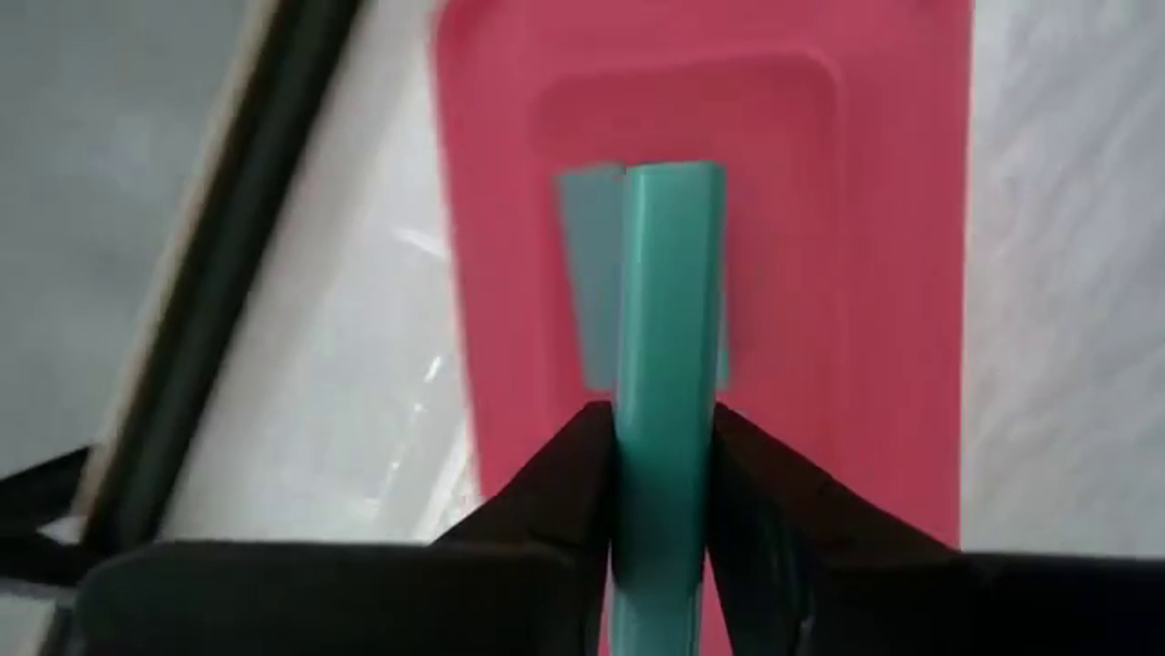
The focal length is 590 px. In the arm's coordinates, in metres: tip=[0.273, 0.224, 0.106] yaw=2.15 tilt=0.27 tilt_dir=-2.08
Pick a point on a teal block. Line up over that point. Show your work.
Teal block: at (668, 290)
Going straight down, the gripper lands at: (642, 436)
Gap right in the image ~ 0.004 m
Gap up in the image ~ 0.028 m
Image right, in the arm's axes = (cos(yaw), sin(yaw)) = (cos(2.15), sin(2.15)) = (-0.547, 0.837)
Image up, in the arm's axes = (-sin(yaw), cos(yaw)) = (-0.837, -0.547)
Move = gap right * image right + gap up * image up = 0.004 * (-0.547, 0.837) + 0.028 * (-0.837, -0.547) = (-0.026, -0.012) m
New position = tip + move = (0.273, 0.224) + (-0.026, -0.012) = (0.247, 0.212) m
Length of the move = sqrt((-0.026)**2 + (-0.012)**2) = 0.029 m
Lined up already (within 0.02 m)? 0.029 >= 0.02, so no
